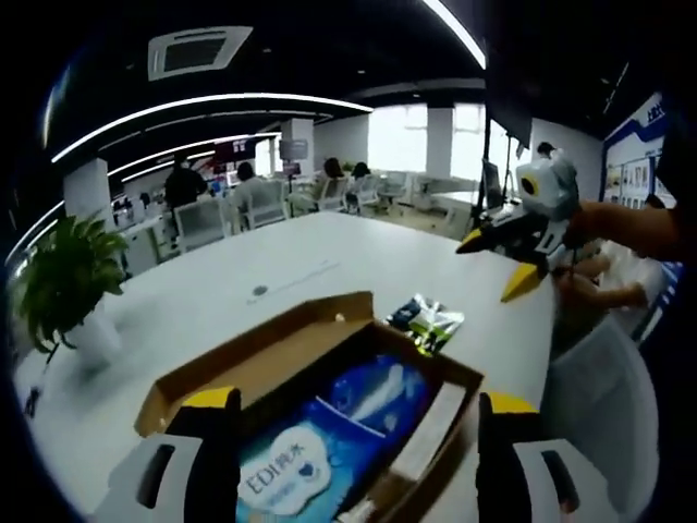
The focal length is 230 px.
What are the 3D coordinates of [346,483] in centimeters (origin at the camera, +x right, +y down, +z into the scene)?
(-1.3, 18.1, 15.5)

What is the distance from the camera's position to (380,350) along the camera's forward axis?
293mm

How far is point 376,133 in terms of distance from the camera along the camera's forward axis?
459.5cm

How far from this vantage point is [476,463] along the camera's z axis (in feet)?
0.614

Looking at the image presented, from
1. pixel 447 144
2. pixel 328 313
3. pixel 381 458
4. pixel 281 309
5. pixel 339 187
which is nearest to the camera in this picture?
pixel 381 458

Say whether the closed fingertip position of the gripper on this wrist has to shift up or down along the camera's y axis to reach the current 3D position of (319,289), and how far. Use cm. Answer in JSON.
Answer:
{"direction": "up", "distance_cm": 4.4}

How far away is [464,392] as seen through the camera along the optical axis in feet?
0.712

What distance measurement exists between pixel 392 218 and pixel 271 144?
4.392 m

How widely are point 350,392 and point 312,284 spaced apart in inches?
13.65

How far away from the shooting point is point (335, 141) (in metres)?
5.269

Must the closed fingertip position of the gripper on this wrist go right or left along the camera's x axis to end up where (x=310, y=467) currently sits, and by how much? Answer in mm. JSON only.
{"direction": "left", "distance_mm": 45}

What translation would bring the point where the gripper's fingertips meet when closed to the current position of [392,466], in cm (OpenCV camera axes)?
(3.0, 10.4, 2.8)

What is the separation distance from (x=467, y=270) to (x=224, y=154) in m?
3.219

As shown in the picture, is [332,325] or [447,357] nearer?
[447,357]

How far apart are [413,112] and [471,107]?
4.289ft

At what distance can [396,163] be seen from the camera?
4675 millimetres

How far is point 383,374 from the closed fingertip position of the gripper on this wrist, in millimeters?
148

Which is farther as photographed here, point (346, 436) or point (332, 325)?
point (332, 325)

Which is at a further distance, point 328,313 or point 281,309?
point 281,309

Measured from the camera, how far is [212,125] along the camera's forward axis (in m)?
3.690

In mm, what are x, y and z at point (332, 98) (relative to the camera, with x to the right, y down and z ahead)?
(-590, -3887, 3563)

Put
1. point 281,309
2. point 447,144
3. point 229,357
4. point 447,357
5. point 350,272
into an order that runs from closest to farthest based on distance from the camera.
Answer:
point 447,357 → point 229,357 → point 281,309 → point 350,272 → point 447,144

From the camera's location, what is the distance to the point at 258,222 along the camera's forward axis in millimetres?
2342

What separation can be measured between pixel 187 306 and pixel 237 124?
6298mm

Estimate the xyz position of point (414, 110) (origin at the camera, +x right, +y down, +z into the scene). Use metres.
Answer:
(1.160, -3.840, 3.850)

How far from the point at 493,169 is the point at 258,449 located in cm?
126.7

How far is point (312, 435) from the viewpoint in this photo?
196 millimetres
